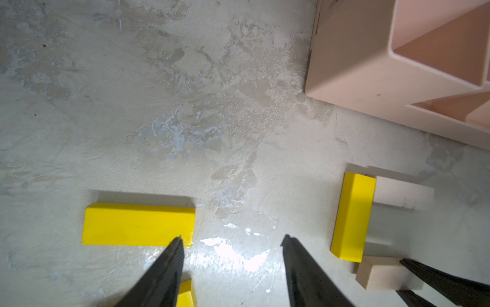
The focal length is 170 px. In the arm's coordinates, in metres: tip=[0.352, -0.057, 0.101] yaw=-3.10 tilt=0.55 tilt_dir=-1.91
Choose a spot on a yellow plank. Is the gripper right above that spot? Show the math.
Yellow plank: pixel (118, 224)
Going straight down, the gripper lands at: (222, 205)
Gap right in the image ≈ -0.091 m
Gap up in the image ≈ -0.007 m
Image right, in the arm's axes = (cos(yaw), sin(yaw)) = (cos(-3.10), sin(-3.10)) = (-0.999, -0.042)
Image up, in the arm's axes = (-sin(yaw), cos(yaw)) = (0.042, -0.999)
Move = gap right × image right + gap up × image up = -0.091 × (-0.999, -0.042) + (-0.007) × (0.042, -0.999) = (0.091, 0.011) m
Goal = tip + move = (0.352, -0.057) + (0.091, 0.011) = (0.443, -0.046) m
Length of the move = √(0.091² + 0.011²) = 0.092 m
Lined up (within 0.02 m)? 0.092 ≥ 0.02, so no
